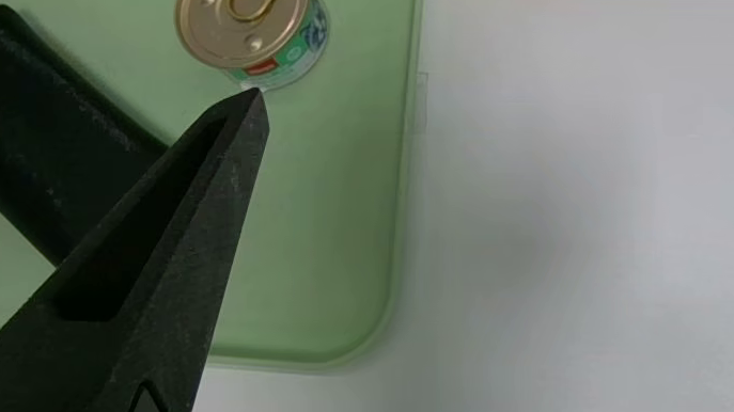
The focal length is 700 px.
- Tell me the distance between the camera and the spot at column 1, row 406.
- 7.1 centimetres
- The spot at column 120, row 188 — depth?
- 32.2 centimetres
- What is the distance between the spot at column 144, row 156 and the spot at column 1, row 406, measured point to point?
- 26.8 centimetres
- Find the distance between the spot at column 337, row 37 and the camera.
- 34.9 centimetres
- What's the depth to the spot at column 649, row 250?
- 28.4 centimetres
